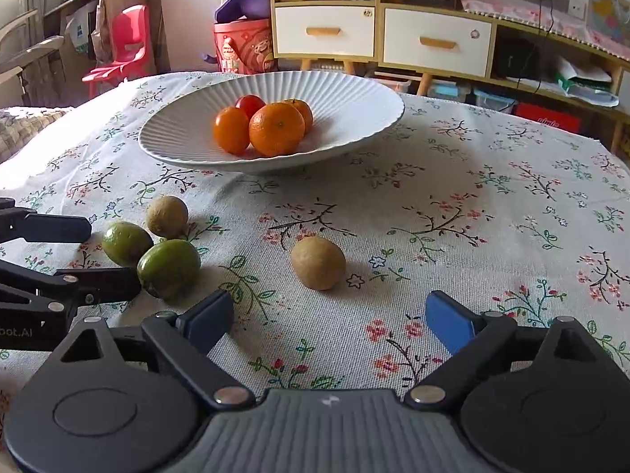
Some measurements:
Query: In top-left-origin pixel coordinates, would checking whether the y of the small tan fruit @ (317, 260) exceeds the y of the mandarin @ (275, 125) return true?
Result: Yes.
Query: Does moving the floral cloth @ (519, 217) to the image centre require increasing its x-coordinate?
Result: No.
